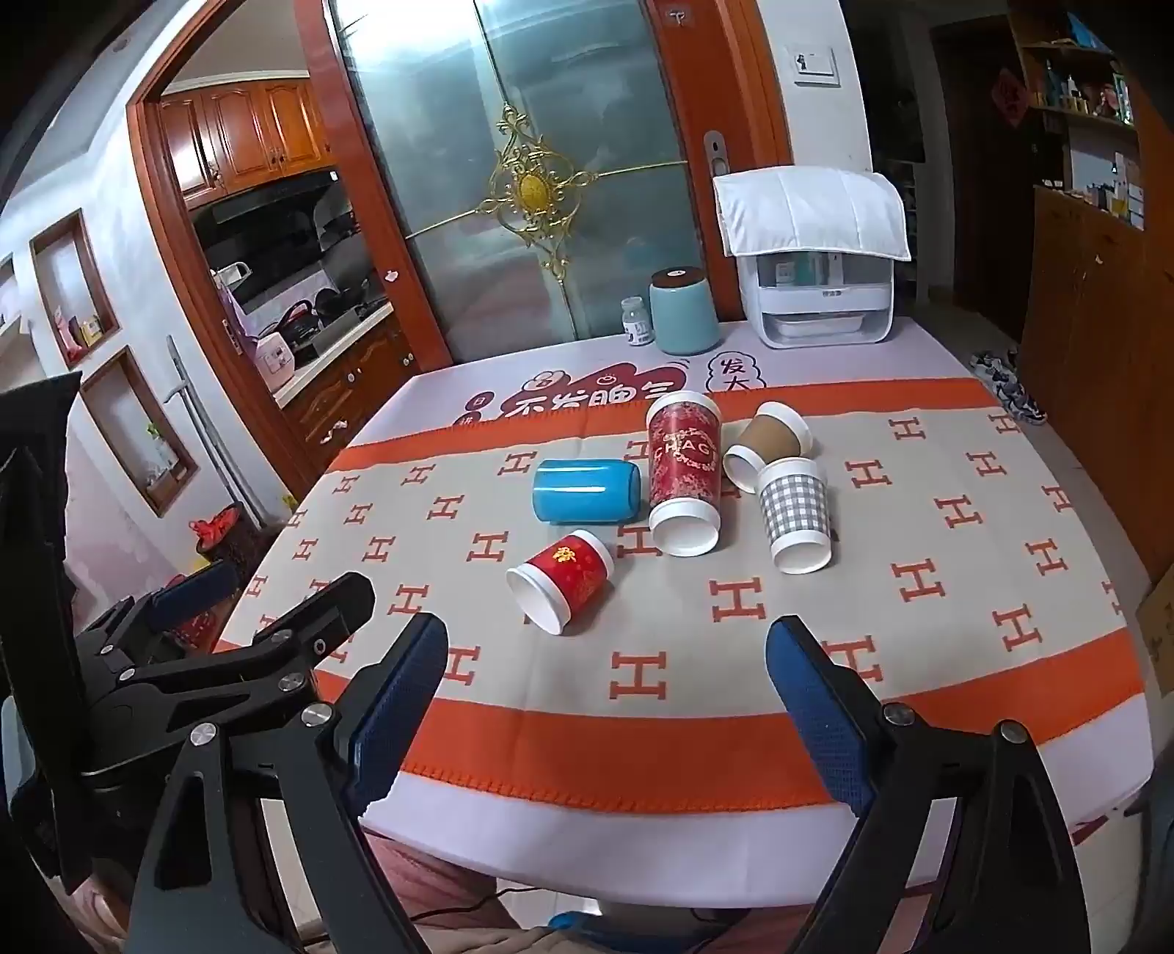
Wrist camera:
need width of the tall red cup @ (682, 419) approx. 2.7 inches
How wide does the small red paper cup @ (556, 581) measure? approx. 2.3 inches
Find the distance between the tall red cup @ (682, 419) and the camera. approx. 18.2 inches
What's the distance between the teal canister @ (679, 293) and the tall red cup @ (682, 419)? approx. 12.9 inches
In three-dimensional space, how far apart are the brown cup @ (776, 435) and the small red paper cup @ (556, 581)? approx. 10.5 inches
